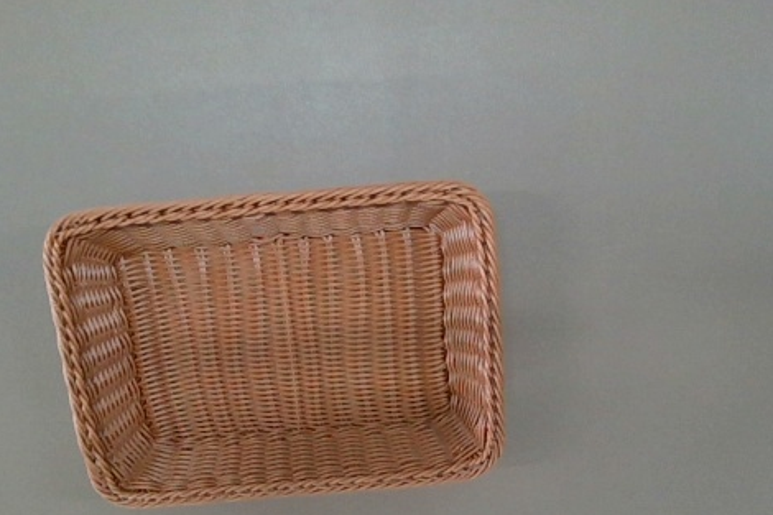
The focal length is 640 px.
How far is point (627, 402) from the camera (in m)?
0.581
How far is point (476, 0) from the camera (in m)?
0.502
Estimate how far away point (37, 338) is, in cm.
55.3
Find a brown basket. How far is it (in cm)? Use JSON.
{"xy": [268, 203], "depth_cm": 47.6}
